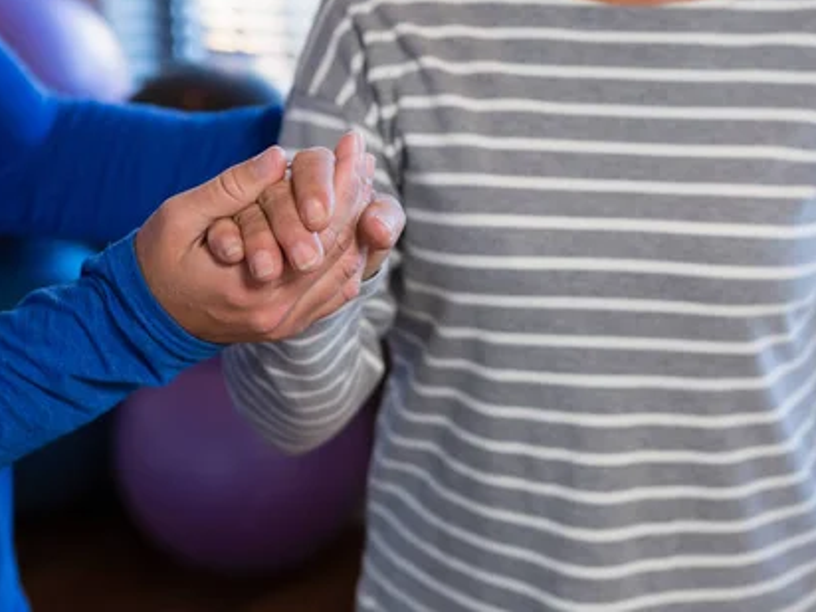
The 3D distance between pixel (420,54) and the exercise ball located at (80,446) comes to 7 feet.
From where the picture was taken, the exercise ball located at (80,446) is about 13 feet away.
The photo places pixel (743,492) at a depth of 7 feet.
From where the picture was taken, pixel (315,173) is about 6 feet away.
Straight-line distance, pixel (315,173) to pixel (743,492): 2 feet.
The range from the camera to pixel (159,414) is 12 feet.
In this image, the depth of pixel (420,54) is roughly 7 feet.
